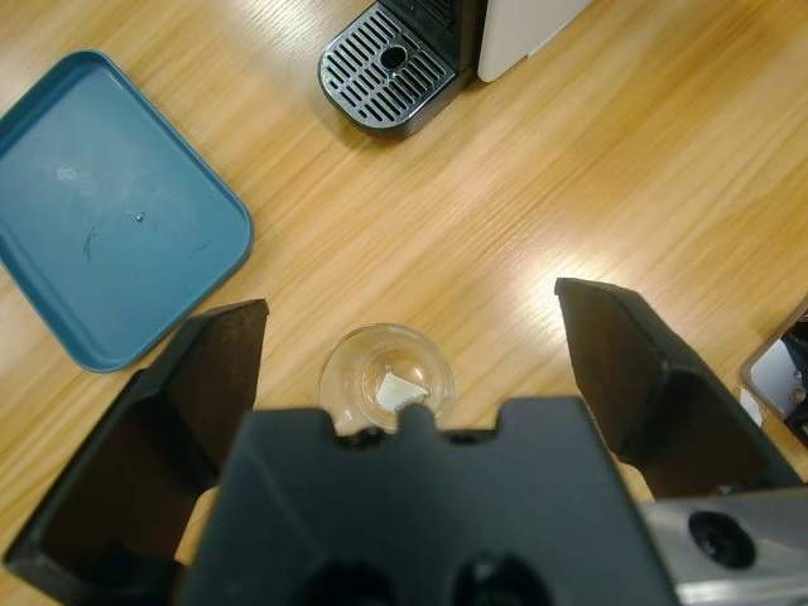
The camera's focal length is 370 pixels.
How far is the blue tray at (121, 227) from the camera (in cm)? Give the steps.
Physical size ≈ 17.2 cm
Edge pixels: (17, 285), (180, 135)
Size in the image = √((180 - 17)² + (285 - 135)²) = 222 px
Distance from the camera = focal length · physical size / size in the image = 370 · 17.2 / 222 = 28.7 cm
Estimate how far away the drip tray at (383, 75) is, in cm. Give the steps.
Physical size ≈ 8.0 cm
Edge pixels: (340, 34), (418, 111)
Size in the image = √((418 - 340)² + (111 - 34)²) = 110 px
Distance from the camera = focal length · physical size / size in the image = 370 · 8.0 / 110 = 26.9 cm
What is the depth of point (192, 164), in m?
0.287
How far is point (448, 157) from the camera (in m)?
0.279
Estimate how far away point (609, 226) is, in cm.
27.0
